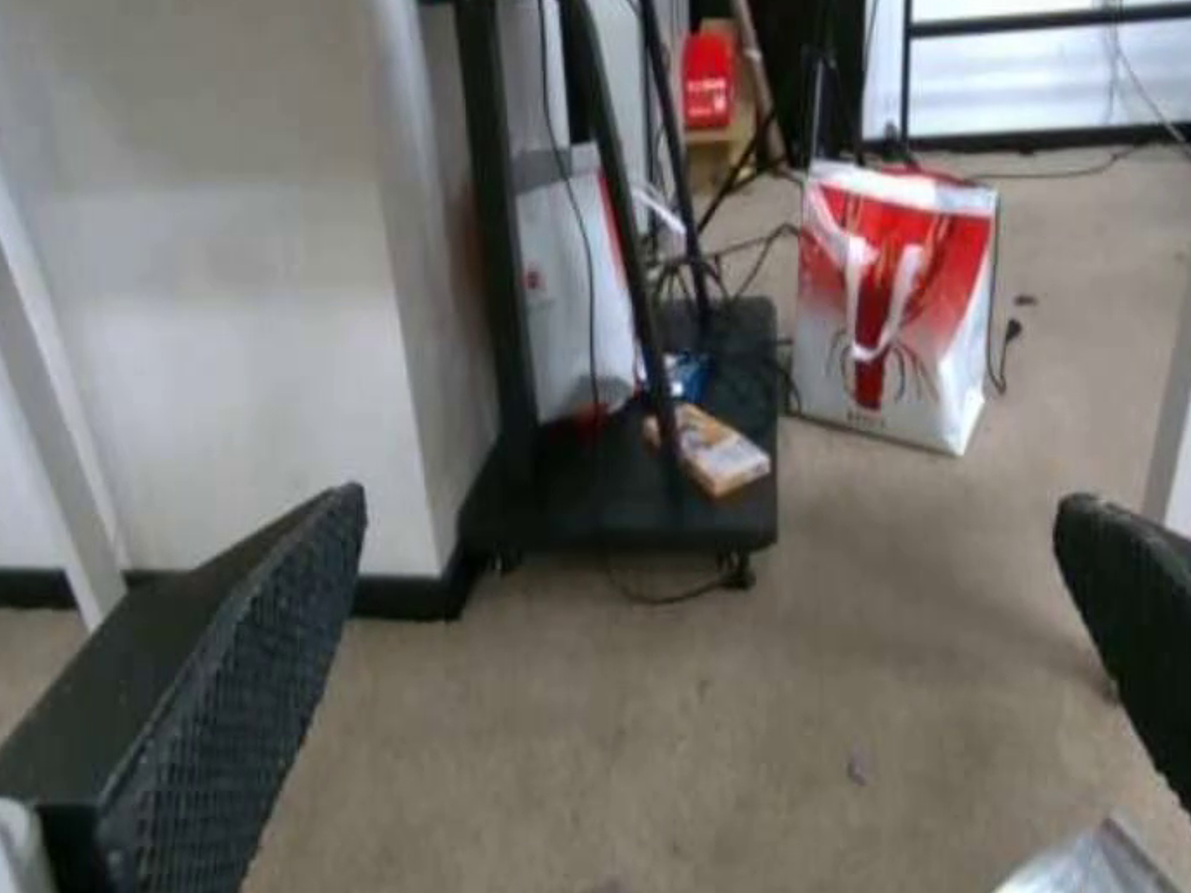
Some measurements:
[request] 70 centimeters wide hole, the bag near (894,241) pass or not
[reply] Yes
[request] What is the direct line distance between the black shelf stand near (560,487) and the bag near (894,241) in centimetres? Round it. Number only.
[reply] 56
